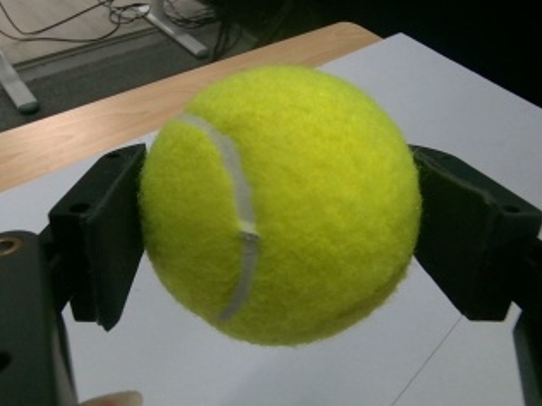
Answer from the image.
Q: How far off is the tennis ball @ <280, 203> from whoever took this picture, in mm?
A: 62 millimeters
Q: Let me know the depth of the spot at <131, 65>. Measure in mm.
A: 1656 millimeters
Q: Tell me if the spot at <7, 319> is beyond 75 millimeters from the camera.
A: No
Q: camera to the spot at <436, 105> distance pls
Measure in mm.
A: 478 millimeters
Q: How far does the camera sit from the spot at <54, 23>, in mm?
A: 1801 millimeters
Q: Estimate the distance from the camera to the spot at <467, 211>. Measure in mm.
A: 80 millimeters
